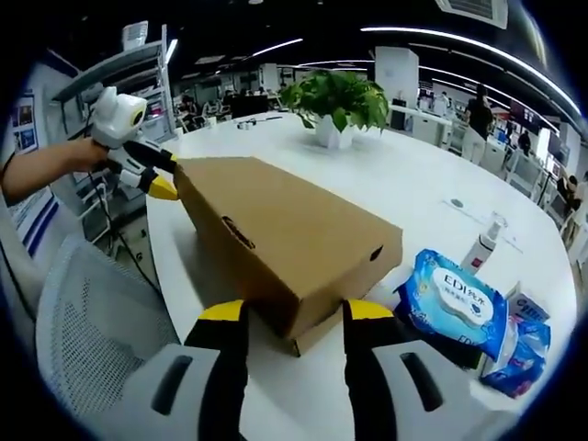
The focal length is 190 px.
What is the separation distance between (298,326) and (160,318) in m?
0.235

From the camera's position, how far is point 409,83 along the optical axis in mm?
3627

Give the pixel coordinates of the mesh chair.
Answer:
(88, 322)

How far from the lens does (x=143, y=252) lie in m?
1.254

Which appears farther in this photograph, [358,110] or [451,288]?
[358,110]

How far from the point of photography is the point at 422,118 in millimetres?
2196

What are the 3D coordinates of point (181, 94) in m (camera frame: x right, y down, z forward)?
(-3.580, -3.876, 4.406)

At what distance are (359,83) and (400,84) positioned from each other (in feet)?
17.550

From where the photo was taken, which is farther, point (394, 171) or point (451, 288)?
point (394, 171)

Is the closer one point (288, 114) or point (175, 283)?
point (175, 283)

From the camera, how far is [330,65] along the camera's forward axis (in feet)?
16.207

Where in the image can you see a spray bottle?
(484, 243)

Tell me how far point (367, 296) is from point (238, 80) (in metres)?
6.900

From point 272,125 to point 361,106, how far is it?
2.189 feet

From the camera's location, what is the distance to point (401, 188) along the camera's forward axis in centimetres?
42.2

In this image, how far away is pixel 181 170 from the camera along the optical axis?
0.217 metres

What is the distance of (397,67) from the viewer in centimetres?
354.8

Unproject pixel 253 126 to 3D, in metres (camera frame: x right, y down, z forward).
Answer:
(-0.257, -0.555, 1.074)

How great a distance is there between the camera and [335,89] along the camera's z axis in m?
0.472
